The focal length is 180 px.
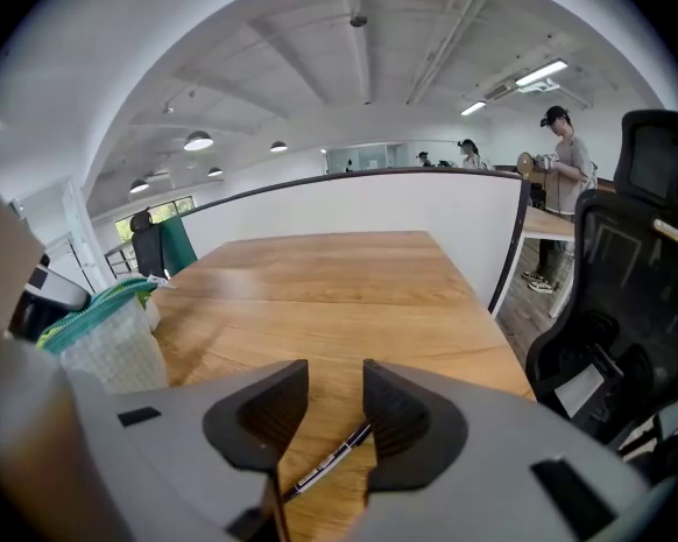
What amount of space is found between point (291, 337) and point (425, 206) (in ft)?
2.149

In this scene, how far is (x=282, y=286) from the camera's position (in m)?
0.414

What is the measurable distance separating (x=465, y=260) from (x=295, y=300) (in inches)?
29.58

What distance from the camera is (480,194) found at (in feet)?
1.813

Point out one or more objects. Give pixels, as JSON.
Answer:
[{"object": "pen", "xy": [331, 457]}]

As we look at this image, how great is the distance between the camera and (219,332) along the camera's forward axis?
0.289m

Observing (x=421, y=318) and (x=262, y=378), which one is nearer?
(x=262, y=378)

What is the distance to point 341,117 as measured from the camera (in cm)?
425.4

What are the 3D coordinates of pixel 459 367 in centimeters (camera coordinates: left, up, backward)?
(-16.1, -12.8, -19.0)

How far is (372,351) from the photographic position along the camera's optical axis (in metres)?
0.236

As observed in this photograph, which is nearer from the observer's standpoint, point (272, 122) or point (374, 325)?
point (374, 325)

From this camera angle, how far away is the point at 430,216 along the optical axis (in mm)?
642

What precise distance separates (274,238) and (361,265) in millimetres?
501

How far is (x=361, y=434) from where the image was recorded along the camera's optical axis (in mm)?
138

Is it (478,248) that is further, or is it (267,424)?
(478,248)

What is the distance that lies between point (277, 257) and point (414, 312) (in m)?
0.465

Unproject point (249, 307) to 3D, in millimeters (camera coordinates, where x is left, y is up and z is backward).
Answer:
(194, -78, -354)

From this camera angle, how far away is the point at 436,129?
3886 mm
